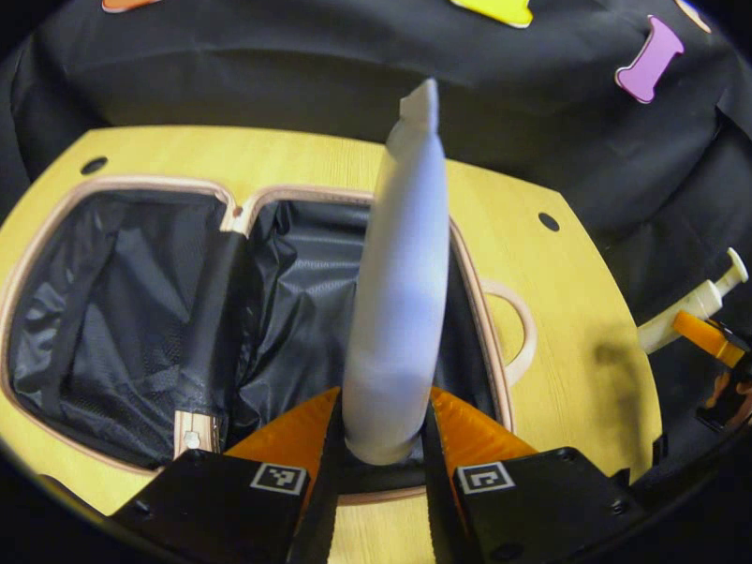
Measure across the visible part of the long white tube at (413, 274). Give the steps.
Actual size ≈ 2.9 cm
Edges: (359, 266), (446, 279)
Size in the image = √((446 − 359)² + (279 − 266)²) = 88 px
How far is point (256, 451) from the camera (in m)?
0.073
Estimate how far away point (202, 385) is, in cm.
14.2
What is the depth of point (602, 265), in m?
0.496
